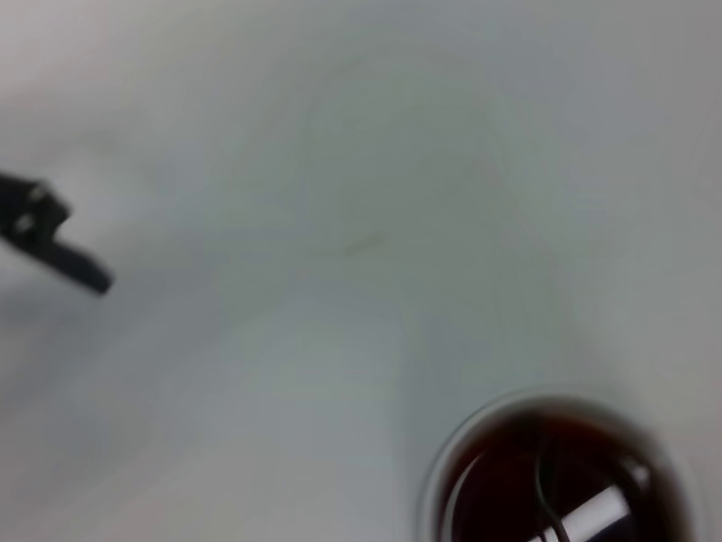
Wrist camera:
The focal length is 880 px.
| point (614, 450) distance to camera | 336 mm |
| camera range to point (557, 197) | 372 mm |
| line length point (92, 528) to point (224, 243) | 125 mm |
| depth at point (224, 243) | 389 mm |
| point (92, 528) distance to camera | 360 mm |
